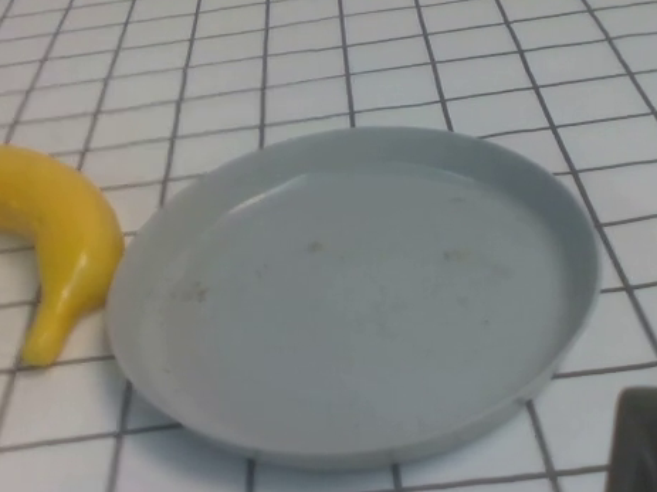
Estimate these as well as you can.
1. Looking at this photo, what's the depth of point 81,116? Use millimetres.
Approx. 494 mm
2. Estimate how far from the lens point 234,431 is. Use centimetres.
Approx. 29.9 cm
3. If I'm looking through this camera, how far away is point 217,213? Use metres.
Approx. 0.391 m
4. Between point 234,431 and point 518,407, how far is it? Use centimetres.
Approx. 9.8 cm
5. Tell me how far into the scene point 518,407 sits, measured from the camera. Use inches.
Approx. 11.0 in
